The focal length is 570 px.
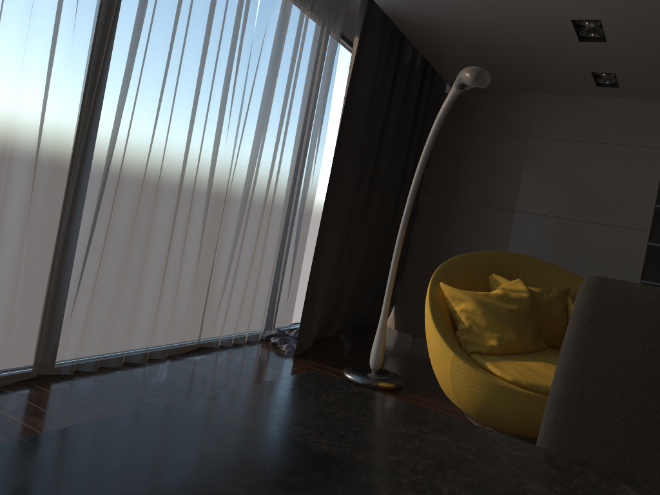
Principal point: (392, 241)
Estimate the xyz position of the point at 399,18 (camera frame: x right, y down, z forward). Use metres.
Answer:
(0.05, -1.60, 4.07)

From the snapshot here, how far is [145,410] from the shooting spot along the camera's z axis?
21.2 inches

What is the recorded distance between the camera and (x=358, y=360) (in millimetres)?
4217

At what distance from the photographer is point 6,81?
2223 mm

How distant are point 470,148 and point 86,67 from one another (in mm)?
3739

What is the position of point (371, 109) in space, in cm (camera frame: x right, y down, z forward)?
(-16, -102, 438)

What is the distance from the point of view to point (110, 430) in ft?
1.58

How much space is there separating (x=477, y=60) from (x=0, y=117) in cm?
344

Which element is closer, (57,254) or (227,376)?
(57,254)

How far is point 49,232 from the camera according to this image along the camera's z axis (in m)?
2.50

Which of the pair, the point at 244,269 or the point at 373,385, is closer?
the point at 373,385

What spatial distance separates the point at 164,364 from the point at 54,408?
0.89 meters

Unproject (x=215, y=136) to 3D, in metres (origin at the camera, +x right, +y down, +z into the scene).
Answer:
(-1.04, -0.62, 3.33)

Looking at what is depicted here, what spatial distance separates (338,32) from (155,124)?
78.3 inches

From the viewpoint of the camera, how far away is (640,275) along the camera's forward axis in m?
4.73

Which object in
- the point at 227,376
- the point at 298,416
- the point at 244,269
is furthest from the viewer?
the point at 244,269

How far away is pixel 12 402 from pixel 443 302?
2.13 meters

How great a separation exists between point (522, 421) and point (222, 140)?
7.65 ft

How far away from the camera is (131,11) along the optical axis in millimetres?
2663

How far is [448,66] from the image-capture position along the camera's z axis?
4.95m

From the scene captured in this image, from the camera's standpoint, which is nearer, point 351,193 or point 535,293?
point 535,293

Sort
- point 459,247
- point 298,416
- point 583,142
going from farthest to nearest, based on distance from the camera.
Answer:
point 459,247, point 583,142, point 298,416

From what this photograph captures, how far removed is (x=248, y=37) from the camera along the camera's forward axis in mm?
3478
